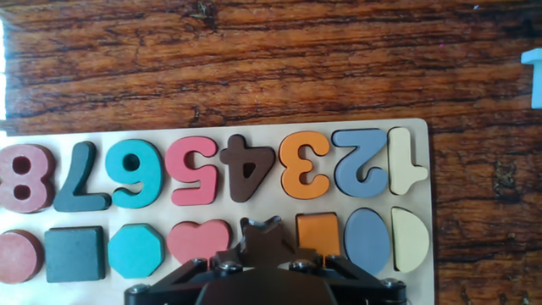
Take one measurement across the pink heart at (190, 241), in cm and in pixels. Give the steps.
True size ≈ 4.0 cm
Endpoints: (167, 243), (229, 239)
Apparent size = √((229 - 167)² + (243 - 239)²) = 62 px
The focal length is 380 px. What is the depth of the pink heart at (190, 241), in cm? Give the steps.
Distance = focal length · true size / apparent size = 380 · 4.0 / 62 = 24.5 cm
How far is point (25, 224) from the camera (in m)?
0.249
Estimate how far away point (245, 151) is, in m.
0.246
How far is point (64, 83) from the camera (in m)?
0.260
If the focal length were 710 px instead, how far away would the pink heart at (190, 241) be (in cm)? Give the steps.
Distance = focal length · true size / apparent size = 710 · 4.0 / 62 = 45.8 cm
